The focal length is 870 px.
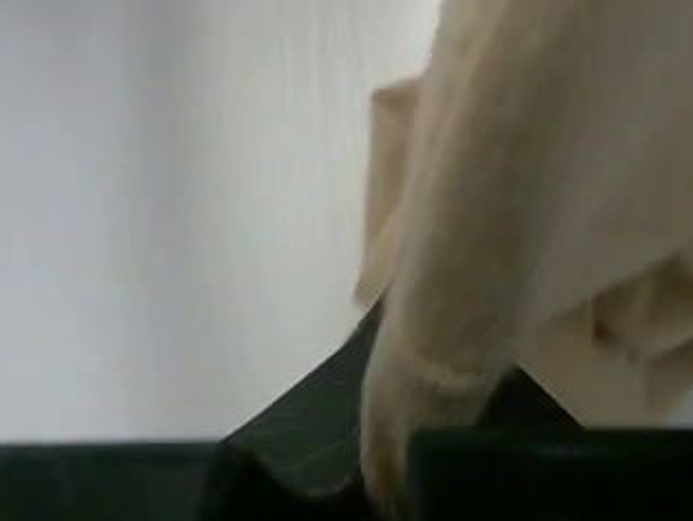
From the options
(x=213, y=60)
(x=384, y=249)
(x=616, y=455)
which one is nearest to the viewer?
(x=616, y=455)

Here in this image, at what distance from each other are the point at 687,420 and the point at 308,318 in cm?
14.8

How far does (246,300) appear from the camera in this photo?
35.6 cm

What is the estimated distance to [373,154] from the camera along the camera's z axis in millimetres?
341

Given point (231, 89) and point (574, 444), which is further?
point (231, 89)

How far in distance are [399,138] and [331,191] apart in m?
0.035

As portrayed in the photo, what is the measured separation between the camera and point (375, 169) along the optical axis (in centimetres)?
34.0

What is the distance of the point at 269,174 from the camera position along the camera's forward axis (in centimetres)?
35.6

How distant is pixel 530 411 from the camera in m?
0.088

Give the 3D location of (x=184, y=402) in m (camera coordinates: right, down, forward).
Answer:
(-0.062, 0.055, 0.361)

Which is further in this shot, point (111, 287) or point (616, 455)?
point (111, 287)

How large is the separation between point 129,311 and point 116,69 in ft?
0.334

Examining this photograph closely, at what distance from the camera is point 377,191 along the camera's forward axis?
1.117 ft

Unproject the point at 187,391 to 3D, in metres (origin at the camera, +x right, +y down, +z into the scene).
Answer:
(-0.062, 0.051, 0.361)

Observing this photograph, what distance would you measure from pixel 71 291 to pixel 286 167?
0.104m

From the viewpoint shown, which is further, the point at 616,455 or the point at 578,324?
the point at 578,324

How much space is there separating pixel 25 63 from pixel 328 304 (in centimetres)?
17.3

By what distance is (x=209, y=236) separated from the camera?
1.188ft

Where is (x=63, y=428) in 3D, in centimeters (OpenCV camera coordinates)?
(-11.3, 6.7, 37.5)

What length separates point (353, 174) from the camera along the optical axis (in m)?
0.345

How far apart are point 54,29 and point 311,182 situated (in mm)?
137

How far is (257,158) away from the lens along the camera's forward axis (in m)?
0.358

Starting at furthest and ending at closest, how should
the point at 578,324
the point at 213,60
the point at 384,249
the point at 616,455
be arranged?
the point at 213,60
the point at 384,249
the point at 578,324
the point at 616,455
